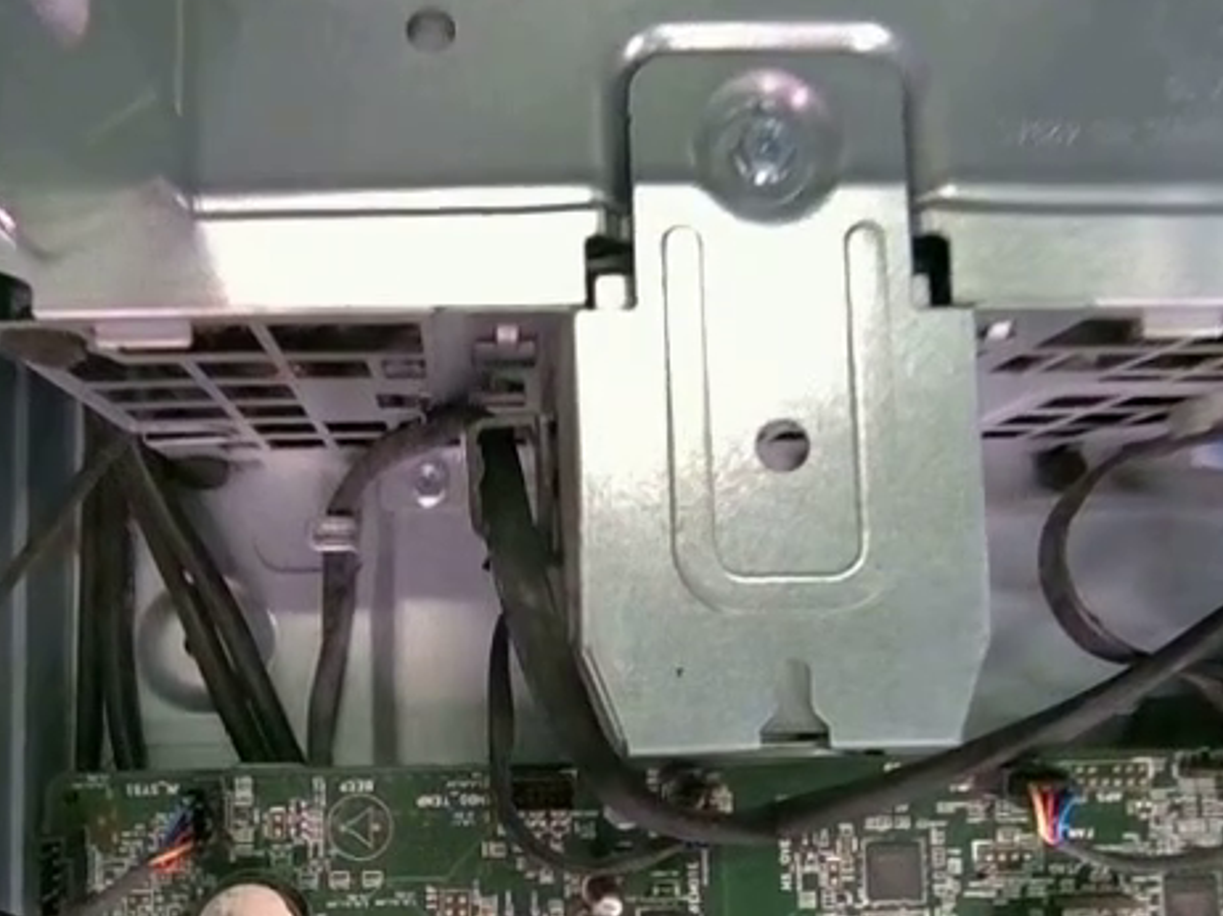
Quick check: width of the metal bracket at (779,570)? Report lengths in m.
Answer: Approx. 0.049 metres
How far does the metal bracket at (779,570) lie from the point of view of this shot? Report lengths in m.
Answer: Approx. 0.122 metres
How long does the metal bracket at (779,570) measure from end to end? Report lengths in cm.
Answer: Approx. 8.5 centimetres
